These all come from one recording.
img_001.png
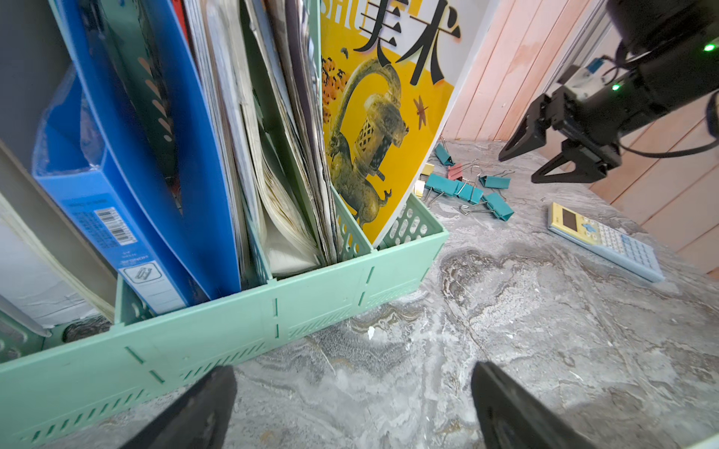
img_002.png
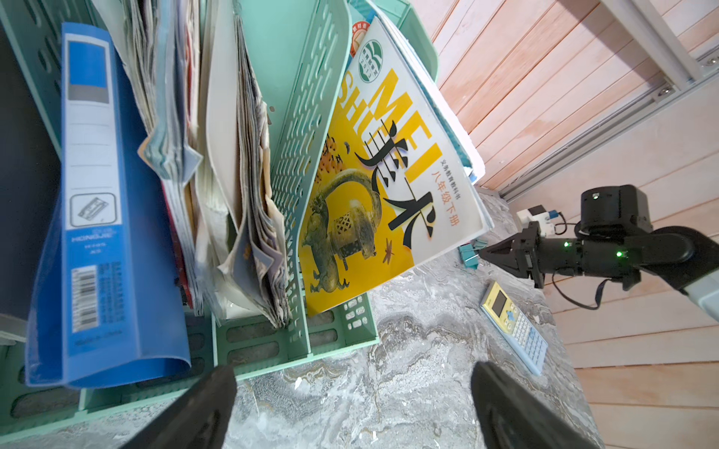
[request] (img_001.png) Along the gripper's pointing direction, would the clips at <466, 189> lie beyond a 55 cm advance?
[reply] Nope
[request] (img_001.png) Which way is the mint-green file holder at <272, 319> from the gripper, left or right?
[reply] Left
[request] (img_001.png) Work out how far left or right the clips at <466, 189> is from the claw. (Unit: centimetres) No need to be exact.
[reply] Right 19 cm
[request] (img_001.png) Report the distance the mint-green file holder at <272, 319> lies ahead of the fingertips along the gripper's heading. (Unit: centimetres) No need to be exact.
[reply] 8 cm
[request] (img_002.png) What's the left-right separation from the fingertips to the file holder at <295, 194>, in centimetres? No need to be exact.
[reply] Left 6 cm
